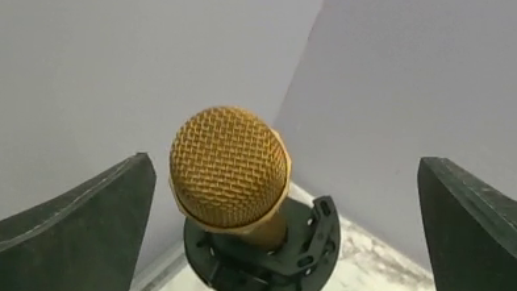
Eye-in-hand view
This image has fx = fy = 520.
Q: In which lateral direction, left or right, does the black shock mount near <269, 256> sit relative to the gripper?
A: left
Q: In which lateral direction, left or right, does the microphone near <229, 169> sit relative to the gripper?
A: left
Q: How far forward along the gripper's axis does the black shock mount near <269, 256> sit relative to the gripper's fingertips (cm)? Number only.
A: 5.5
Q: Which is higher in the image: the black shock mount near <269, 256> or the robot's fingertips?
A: the robot's fingertips
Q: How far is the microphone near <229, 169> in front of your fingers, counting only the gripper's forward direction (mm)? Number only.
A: 21
